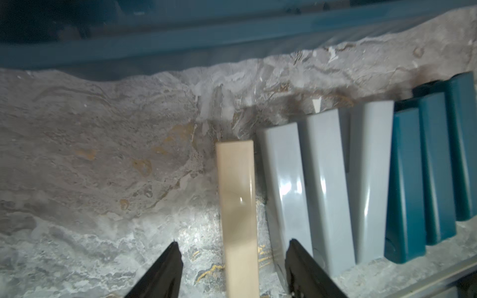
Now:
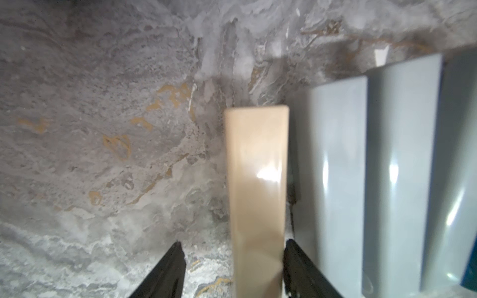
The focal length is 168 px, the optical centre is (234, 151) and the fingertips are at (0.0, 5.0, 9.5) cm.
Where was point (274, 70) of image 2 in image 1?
[248, 114]
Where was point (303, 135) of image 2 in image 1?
[264, 158]
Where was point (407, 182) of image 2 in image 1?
[332, 191]
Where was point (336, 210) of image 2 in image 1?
[289, 211]
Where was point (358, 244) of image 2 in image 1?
[307, 231]
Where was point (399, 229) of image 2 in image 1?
[332, 219]
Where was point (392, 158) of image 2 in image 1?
[320, 174]
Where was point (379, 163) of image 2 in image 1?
[314, 178]
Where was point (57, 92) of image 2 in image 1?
[104, 132]
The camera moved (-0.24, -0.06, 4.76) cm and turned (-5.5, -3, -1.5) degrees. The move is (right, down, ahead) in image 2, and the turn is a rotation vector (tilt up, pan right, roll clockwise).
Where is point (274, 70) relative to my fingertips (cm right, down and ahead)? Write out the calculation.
Same point in image 1: (248, 114)
Lens distortion: small
Corrected for the turn = (248, 114) rotated by (5.5, 3, 1.5) degrees = (259, 97)
Shift in y = 97 − 70 = 27 px
Pixels from centre = 97 − 151 = -54 px
Depth = (focal length × move down − pixels from centre × move ahead) / shift = (168 × (-0.06) − (-54) × 4.76) / 27 = (-10.08 − (-257.04)) / 27 = 246.96 / 27 = 9.1 cm
Right of the camera ≈ 2.2 cm
Down from the camera ≈ -4.1 cm
From the fingertips = (right, down, depth) − fingertips = (2.2, -4.1, 9.1) − (0.0, 5.0, 9.5) = (2.2, -9.1, -0.4) cm
Between the fingers? no
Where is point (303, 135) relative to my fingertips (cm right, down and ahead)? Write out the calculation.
Same point in image 1: (264, 158)
Lens distortion: small
Corrected for the turn = (264, 158) rotated by (5.5, 3, 1.5) degrees = (273, 143)
Shift in x = 273 − 303 = -30 px
Pixels from centre = 273 − 234 = 39 px
Depth = (focal length × move right − pixels from centre × move ahead) / shift = (168 × (-0.24) − 39 × 4.76) / (-30) = (-40.32 − 185.64) / (-30) = -225.96 / (-30) = 7.5 cm
Right of the camera = (x − centre x) × depth / focal length = (303 − 234) × 7.5 / 168 = 3.1 cm
Down from the camera = (y − centre y) × depth / focal length = (135 − 151) × 7.5 / 168 = -0.7 cm
From the fingertips = (right, down, depth) − fingertips = (3.1, -0.7, 7.5) − (0.0, 5.0, 9.5) = (3.1, -5.7, -2.0) cm
Between the fingers? no
